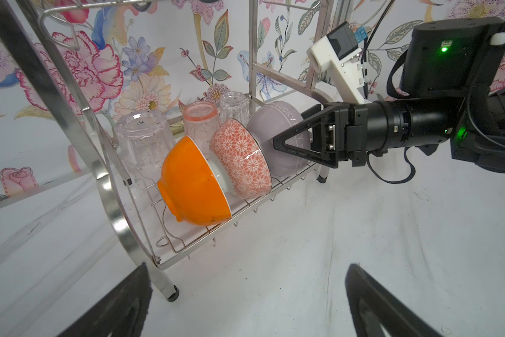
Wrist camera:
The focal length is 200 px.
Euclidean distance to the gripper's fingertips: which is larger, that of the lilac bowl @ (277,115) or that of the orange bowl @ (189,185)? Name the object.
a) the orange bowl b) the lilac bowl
b
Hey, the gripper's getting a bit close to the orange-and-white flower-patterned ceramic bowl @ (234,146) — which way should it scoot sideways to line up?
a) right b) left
b
